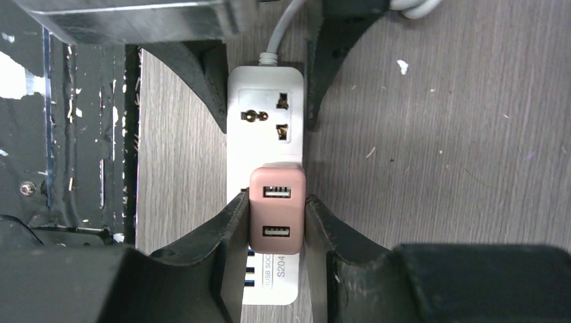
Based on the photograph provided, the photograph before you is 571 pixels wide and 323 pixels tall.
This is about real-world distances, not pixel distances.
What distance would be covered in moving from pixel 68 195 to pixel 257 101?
172 millimetres

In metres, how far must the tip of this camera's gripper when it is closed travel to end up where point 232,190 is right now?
0.048

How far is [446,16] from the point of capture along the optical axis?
0.657 ft

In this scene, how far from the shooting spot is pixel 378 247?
0.081 m

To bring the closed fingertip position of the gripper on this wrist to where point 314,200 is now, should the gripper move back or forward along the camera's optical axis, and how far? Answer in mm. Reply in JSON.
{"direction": "back", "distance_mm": 21}

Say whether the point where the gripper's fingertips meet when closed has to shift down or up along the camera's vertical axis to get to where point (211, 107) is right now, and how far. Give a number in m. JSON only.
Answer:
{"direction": "up", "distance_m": 0.052}

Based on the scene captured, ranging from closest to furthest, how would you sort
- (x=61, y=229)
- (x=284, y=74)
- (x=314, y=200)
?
(x=314, y=200), (x=284, y=74), (x=61, y=229)

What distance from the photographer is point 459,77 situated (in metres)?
0.204

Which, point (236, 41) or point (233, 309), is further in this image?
point (236, 41)

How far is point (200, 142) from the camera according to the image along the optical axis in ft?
0.720

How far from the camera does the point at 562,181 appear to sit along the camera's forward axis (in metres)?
0.209

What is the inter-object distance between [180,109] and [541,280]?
0.220 meters

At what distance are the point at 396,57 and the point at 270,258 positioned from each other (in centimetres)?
16.5

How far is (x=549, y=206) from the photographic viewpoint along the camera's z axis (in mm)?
211

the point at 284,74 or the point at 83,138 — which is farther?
the point at 83,138

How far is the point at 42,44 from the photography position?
21.4 cm

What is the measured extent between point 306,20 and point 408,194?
14.6cm

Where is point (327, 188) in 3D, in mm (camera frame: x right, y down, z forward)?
(34, 17, 218)

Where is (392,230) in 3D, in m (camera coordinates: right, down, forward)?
(0.083, 0.049, 0.219)

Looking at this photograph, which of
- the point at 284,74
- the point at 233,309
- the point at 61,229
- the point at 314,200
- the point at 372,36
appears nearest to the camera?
the point at 233,309

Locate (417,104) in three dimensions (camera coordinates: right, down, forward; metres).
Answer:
(0.097, -0.043, 0.208)

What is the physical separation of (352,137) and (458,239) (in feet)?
0.367

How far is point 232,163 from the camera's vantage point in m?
0.187

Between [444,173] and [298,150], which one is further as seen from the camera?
[444,173]

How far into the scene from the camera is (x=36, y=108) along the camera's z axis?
0.720 feet

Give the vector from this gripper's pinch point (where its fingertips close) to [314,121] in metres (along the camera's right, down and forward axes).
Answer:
(0.024, -0.047, 0.041)

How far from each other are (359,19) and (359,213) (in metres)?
0.151
